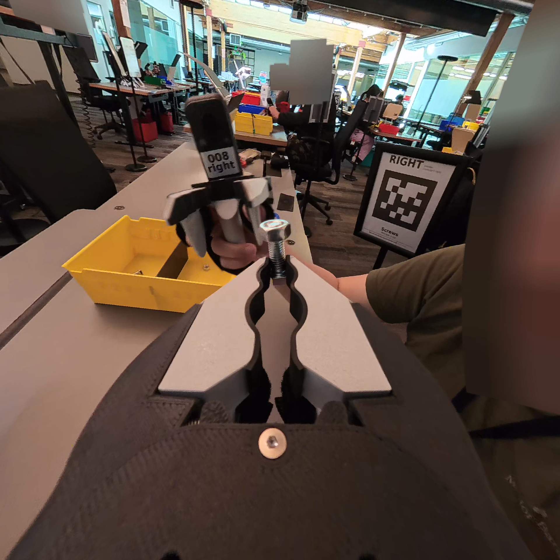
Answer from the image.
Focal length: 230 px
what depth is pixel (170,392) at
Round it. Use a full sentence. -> Relative to the camera, pixel (170,392) sits at a depth of 6 centimetres.
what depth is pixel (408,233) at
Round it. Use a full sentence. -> Relative to the camera, pixel (408,233) sits at a depth of 75 centimetres.
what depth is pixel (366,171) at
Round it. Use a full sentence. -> Relative to the camera, pixel (366,171) sits at a depth of 447 centimetres.
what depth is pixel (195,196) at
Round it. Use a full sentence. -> Relative to the camera, pixel (195,196) sits at a depth of 21 centimetres.
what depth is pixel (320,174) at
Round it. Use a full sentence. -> Relative to the camera, pixel (320,174) sits at a depth of 215 centimetres.
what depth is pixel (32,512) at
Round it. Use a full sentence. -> Relative to the camera, pixel (32,512) sits at a depth of 26 centimetres.
